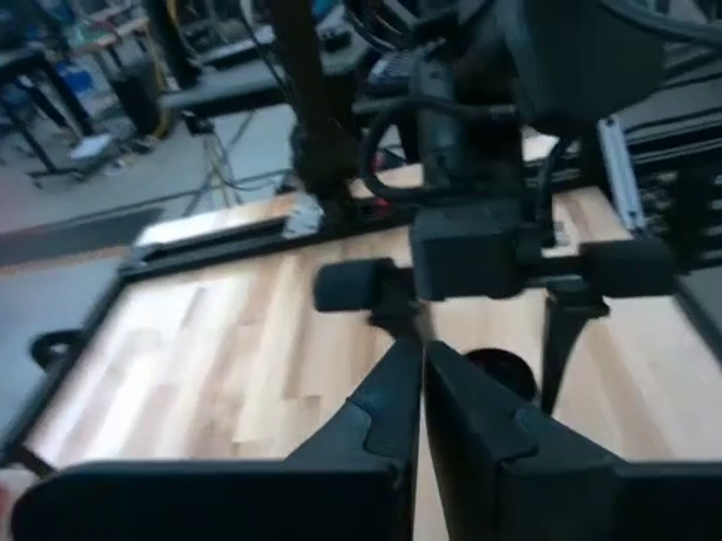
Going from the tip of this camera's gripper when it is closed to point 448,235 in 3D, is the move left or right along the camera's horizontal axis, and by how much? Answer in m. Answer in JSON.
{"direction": "right", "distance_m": 0.023}

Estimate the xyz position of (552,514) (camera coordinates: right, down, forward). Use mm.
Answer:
(18, 23, 45)

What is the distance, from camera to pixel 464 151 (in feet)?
0.81

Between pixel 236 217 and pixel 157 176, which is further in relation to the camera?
pixel 157 176

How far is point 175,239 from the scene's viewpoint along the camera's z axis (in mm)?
858

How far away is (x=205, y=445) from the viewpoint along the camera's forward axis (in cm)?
49.6

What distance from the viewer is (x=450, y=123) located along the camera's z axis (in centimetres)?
24.8

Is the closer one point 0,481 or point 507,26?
point 507,26

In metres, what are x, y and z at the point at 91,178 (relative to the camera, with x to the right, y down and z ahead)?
(-2.082, -0.713, 3.806)

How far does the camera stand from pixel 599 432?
0.39m

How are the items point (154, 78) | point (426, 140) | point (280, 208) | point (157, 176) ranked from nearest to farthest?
point (426, 140) → point (280, 208) → point (157, 176) → point (154, 78)

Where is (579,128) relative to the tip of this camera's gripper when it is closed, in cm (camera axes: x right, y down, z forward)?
(6.8, -7.3, 6.9)

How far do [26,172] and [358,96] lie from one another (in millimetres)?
4512

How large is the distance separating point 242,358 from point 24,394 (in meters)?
1.90

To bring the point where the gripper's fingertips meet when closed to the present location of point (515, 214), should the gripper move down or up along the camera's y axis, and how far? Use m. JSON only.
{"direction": "up", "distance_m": 0.044}

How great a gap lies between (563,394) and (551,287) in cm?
21.8

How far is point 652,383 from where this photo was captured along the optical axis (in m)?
0.41

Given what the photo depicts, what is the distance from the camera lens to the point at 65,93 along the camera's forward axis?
385.2cm

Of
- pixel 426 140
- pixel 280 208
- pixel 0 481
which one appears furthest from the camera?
pixel 280 208

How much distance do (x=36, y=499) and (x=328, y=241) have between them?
0.69 m

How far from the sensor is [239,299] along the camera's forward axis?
2.218 ft

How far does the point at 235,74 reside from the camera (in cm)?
109.9

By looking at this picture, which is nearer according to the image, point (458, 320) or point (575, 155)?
point (458, 320)

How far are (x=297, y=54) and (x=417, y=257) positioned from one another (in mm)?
393

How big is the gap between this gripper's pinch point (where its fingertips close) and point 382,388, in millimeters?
32

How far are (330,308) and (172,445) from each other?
1.094ft

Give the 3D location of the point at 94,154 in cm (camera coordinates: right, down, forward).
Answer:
(-206.2, -90.0, 381.3)
